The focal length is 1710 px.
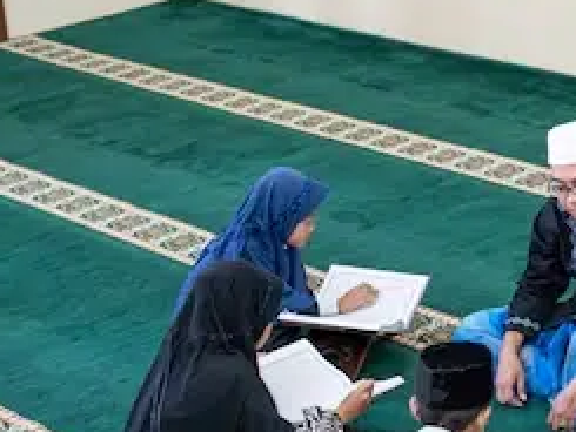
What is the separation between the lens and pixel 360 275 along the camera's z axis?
15.2ft

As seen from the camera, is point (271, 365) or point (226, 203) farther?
point (226, 203)

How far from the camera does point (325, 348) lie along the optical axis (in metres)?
4.45

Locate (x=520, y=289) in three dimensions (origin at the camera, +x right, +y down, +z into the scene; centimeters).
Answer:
(58, 19, 428)

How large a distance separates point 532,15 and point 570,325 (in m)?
3.02

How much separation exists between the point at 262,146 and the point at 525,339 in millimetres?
2296

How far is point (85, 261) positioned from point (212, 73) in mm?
2124

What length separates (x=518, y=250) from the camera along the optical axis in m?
5.21

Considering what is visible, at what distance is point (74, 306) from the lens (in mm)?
5059

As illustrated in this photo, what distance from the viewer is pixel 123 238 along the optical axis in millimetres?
5555

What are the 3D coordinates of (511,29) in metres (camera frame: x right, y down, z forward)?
(0.93, -0.78, 7.13)

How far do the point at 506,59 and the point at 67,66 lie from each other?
1.94 m

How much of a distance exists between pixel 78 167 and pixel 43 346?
155 cm

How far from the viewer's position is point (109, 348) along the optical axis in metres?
4.77

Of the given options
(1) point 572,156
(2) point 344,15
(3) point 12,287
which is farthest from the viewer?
(2) point 344,15

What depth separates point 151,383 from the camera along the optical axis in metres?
3.71

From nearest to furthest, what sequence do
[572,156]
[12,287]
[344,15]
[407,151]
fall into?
[572,156]
[12,287]
[407,151]
[344,15]

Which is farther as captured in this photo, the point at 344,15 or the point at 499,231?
the point at 344,15

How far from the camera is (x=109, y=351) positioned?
475 centimetres

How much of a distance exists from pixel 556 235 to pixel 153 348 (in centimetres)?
120

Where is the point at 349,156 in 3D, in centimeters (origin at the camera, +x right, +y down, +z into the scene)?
(22, -22, 619)

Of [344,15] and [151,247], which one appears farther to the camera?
[344,15]

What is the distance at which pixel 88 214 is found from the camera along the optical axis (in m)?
5.79
